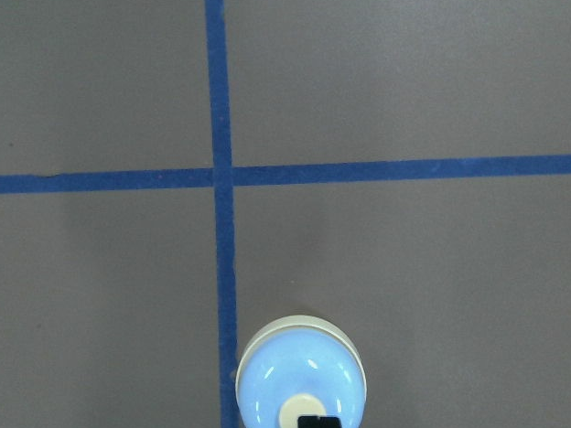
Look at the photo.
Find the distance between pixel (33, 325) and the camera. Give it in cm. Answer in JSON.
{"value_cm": 23}
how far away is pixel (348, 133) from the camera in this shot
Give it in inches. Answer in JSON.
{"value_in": 9}
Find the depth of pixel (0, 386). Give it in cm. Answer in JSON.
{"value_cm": 23}
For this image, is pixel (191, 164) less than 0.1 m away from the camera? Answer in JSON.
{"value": false}
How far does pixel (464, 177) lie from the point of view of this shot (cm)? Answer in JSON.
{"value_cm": 22}
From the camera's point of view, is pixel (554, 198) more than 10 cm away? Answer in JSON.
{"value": true}
